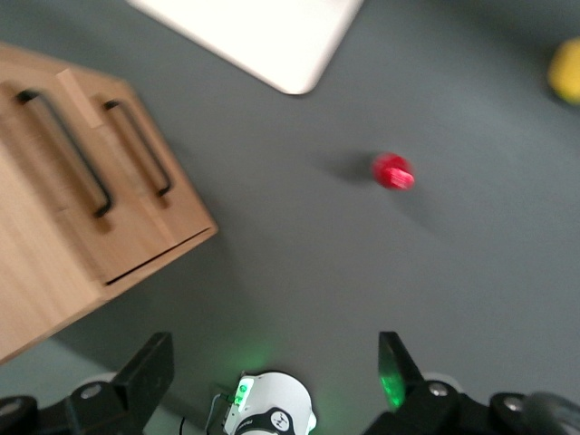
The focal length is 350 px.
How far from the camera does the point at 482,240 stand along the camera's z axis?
2.057 feet

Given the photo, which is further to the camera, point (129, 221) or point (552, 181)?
point (552, 181)

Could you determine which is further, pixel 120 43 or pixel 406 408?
pixel 120 43

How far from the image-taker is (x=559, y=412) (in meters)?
0.086

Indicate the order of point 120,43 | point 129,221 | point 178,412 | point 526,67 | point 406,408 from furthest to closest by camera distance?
point 178,412 → point 120,43 → point 526,67 → point 129,221 → point 406,408

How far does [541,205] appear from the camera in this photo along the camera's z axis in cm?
59.8

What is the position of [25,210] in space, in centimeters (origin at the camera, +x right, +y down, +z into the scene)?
(-28.9, -0.8, 37.2)

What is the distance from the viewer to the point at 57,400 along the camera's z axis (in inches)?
34.46

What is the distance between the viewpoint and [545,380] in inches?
26.18

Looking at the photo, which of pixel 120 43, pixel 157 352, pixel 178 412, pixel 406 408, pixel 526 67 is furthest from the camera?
pixel 178 412

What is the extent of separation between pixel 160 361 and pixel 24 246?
1.158ft

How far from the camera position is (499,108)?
576mm

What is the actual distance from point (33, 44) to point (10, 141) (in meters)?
0.444

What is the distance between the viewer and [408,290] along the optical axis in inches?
26.35

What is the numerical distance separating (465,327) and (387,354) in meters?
0.642

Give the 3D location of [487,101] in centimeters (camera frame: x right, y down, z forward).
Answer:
(32.1, -19.3, 57.7)

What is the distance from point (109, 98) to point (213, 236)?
30.8 cm

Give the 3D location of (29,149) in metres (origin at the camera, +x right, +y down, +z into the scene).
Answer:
(-0.300, -0.078, 0.391)

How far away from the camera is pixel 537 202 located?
0.598 m

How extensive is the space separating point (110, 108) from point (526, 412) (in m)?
0.632

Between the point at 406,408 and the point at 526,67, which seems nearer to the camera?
the point at 406,408

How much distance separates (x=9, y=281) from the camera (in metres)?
0.396

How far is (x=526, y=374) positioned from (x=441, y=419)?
76.1 centimetres
